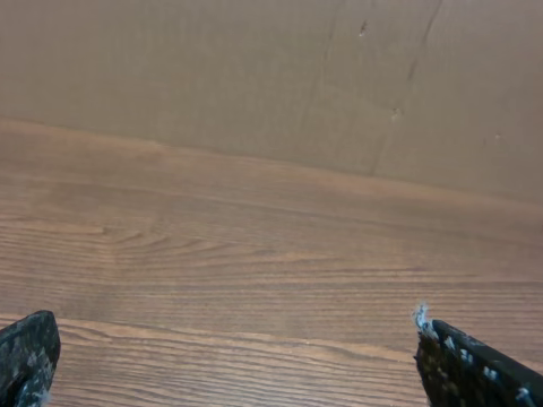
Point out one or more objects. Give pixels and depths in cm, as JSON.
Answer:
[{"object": "brown cardboard wall", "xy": [220, 68], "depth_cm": 55.6}]

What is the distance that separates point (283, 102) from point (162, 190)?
0.250 m

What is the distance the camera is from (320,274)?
39.6 cm

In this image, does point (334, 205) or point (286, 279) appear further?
point (334, 205)

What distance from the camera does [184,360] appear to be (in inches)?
10.61

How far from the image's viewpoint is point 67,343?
0.257 metres

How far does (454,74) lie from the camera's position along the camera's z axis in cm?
60.5

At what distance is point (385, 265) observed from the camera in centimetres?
44.0

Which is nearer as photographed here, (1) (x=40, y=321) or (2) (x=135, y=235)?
(1) (x=40, y=321)

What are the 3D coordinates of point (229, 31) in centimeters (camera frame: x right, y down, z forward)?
(-6.3, -25.1, 53.2)

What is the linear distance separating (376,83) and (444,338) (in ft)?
1.872

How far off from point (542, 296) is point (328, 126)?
37.0cm

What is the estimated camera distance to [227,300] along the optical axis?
1.088 feet

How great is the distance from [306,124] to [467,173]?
1.060 ft

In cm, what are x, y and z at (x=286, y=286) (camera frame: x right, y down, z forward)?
(1.4, 8.3, 36.8)

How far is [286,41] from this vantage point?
0.549m

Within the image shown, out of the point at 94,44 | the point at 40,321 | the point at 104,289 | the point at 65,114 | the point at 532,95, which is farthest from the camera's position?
the point at 532,95

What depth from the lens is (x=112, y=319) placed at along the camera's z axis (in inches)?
11.16
